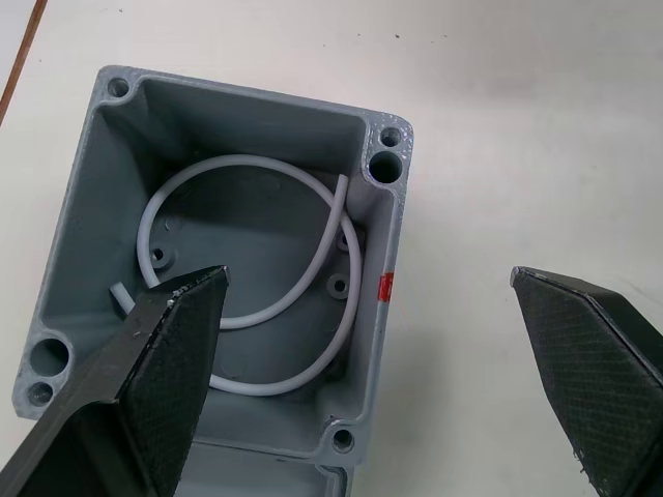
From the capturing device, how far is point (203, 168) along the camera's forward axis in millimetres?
121

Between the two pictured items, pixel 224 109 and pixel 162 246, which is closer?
pixel 224 109

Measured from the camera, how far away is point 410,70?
153mm

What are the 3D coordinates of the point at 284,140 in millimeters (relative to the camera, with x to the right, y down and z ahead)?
(-14, -31, 117)

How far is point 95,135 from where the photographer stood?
0.098 metres

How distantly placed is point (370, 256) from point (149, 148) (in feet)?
0.227

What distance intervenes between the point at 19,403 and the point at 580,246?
0.549 ft

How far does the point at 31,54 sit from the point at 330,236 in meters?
0.130

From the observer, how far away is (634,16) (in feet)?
0.533

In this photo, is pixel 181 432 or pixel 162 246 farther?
pixel 162 246

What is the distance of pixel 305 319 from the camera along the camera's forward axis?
128mm

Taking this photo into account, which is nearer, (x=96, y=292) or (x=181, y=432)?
(x=181, y=432)

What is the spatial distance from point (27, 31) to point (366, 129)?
13.8 centimetres

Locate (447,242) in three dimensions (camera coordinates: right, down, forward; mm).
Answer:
(39, -2, 139)

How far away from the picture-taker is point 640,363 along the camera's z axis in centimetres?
6.1

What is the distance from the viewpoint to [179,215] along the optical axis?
5.15 inches

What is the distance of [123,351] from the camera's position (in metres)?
0.061

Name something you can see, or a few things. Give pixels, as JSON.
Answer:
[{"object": "white wire", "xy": [262, 315]}, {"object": "box", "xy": [223, 300]}]
